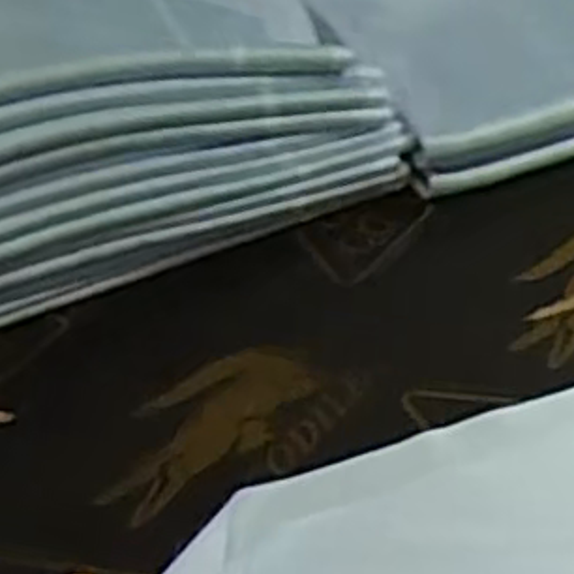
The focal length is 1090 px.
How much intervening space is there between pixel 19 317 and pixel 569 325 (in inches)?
10.30

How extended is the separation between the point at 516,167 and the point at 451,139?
44mm

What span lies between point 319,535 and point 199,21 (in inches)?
12.16

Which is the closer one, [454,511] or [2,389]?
[454,511]

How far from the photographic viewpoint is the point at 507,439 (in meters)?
0.45

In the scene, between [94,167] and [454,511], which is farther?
[94,167]

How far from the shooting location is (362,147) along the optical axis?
567 millimetres

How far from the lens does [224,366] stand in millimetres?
496

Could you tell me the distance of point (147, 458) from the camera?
463 mm

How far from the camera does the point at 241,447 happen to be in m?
0.47

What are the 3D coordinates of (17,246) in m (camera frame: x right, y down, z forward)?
(-0.123, -0.017, 0.515)

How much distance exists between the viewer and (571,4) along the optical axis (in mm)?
698

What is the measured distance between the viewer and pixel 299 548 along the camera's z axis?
16.35 inches

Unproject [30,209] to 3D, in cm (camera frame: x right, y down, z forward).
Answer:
(-11.5, -3.4, 51.0)

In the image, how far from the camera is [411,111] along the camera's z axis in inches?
22.80

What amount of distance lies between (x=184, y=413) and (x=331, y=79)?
0.18m

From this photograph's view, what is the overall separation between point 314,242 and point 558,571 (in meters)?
0.23

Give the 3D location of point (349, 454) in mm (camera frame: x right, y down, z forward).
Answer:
(27, 71, 455)

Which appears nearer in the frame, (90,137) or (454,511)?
(454,511)

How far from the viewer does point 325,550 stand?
1.356ft

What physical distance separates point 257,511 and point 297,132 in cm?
20.4
